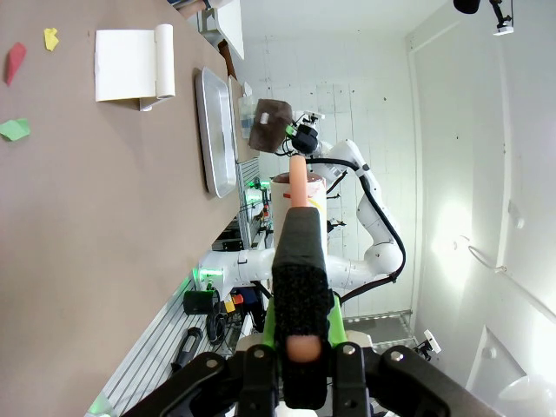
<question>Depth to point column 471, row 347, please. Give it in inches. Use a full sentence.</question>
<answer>Point column 471, row 347 sits 94.9 in from the camera.</answer>
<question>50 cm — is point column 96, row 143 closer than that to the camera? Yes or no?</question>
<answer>yes</answer>
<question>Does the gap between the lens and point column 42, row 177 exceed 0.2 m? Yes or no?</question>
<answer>yes</answer>
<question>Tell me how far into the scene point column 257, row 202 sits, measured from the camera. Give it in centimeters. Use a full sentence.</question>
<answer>From the viewpoint of this photo, point column 257, row 202 is 226.8 cm away.</answer>
